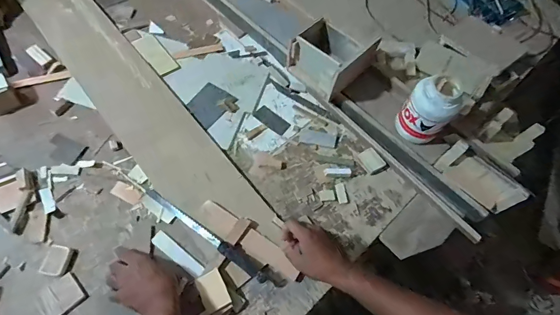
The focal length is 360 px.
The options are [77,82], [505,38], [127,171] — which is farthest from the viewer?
[505,38]

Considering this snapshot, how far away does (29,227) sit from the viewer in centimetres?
70.4

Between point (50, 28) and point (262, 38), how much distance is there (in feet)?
1.791

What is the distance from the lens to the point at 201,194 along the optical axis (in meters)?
0.737

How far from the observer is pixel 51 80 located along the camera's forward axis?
868mm

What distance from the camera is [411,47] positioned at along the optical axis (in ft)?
3.164

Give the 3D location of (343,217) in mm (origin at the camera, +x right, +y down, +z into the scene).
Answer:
(134, 126, 752)

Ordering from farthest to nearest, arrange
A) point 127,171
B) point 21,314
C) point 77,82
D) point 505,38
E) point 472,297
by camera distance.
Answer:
point 472,297 > point 505,38 > point 77,82 > point 127,171 > point 21,314

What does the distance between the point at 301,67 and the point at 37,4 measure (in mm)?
734

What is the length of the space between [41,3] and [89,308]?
0.803 metres

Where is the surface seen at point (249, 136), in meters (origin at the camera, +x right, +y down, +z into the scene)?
(-0.071, -0.050, 0.832)

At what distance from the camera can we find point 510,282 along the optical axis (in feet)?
5.054

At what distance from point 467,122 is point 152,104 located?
0.772 meters

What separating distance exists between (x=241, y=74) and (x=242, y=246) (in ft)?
1.444

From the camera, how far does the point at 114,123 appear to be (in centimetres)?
81.6

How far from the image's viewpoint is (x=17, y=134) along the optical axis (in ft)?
2.588

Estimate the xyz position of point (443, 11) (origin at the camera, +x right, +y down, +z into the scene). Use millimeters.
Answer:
(483, -433, 1054)

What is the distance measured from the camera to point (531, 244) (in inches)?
60.34

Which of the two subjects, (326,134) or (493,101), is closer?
(326,134)

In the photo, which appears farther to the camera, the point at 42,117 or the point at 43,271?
the point at 42,117

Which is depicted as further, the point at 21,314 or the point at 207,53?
the point at 207,53

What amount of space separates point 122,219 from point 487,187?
747 mm

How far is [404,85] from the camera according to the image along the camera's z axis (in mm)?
892
